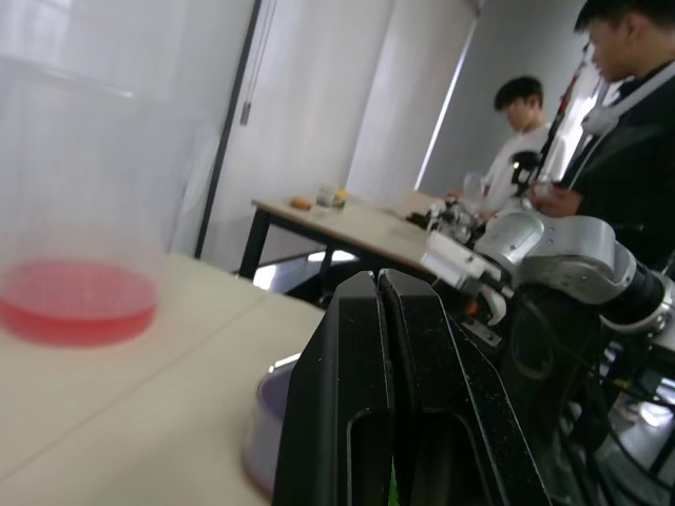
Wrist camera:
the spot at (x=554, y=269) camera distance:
13.9 inches
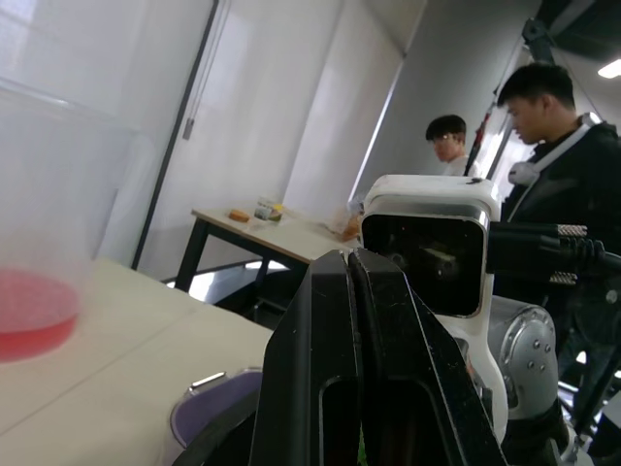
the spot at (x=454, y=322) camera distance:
5.7 inches
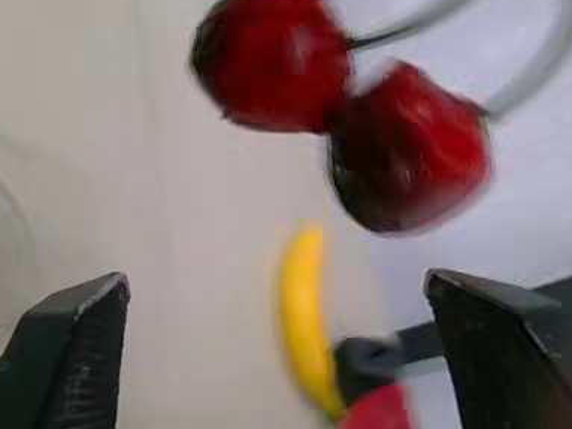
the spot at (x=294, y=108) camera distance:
4.1 inches
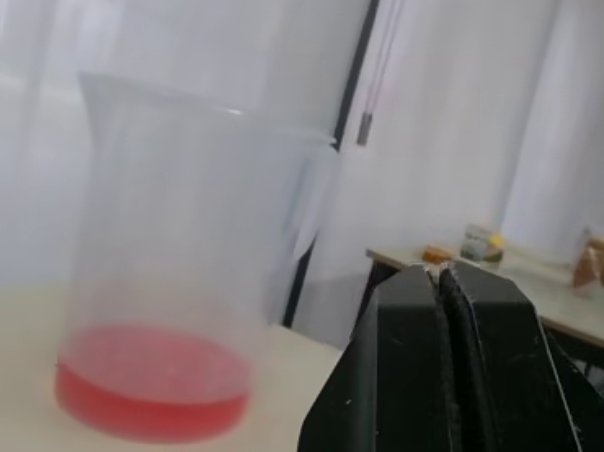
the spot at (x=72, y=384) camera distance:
20.2 inches
